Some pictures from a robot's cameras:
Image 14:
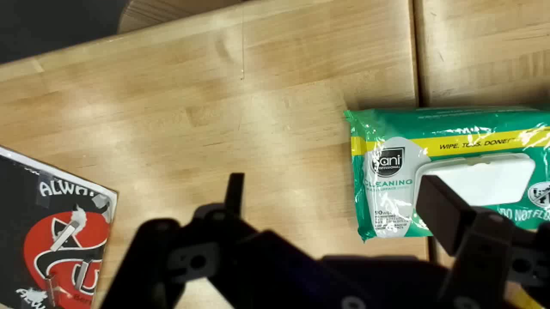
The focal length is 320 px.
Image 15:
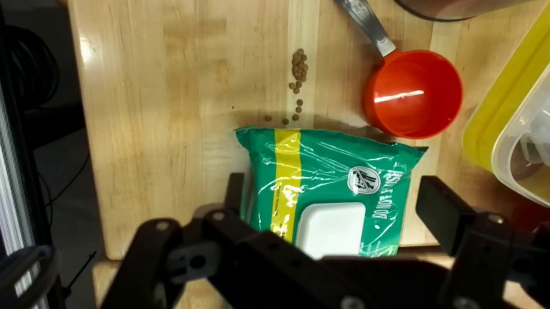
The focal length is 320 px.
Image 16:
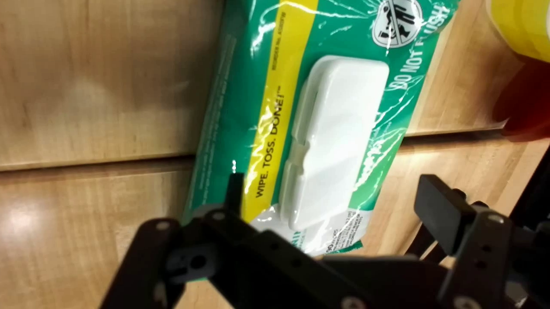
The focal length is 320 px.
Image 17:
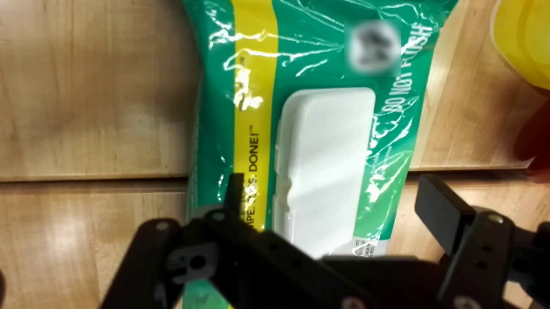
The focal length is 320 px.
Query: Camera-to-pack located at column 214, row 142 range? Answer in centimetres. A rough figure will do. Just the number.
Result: 17
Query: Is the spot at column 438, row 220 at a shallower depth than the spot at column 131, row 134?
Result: yep
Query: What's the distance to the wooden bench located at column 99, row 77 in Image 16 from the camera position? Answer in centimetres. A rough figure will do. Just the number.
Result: 17
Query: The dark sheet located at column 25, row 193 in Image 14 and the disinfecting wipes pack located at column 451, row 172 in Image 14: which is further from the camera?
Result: dark sheet
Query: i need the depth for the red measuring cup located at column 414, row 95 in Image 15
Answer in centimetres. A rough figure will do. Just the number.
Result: 28
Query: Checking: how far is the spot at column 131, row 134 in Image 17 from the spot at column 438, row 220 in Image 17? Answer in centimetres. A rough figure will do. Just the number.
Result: 18
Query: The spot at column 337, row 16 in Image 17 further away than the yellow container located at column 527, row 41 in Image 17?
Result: nope
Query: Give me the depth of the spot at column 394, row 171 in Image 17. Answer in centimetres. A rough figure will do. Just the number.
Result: 22
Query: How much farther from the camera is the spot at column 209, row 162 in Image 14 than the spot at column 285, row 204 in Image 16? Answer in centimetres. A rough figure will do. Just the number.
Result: 22
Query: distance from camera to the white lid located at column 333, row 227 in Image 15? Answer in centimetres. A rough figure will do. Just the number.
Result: 27
